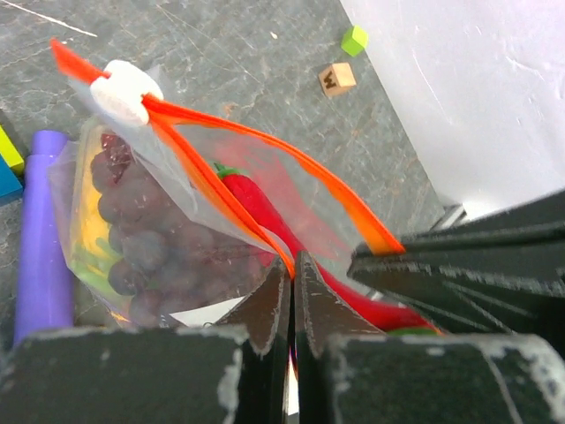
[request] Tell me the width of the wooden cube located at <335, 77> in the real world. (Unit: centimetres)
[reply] ~4.0 centimetres.
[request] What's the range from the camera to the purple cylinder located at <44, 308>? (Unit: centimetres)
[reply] ~25.5 centimetres.
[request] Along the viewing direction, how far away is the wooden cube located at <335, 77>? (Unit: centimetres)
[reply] ~46.4 centimetres.
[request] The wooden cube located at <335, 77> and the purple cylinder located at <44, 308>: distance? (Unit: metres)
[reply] ~0.379 metres.
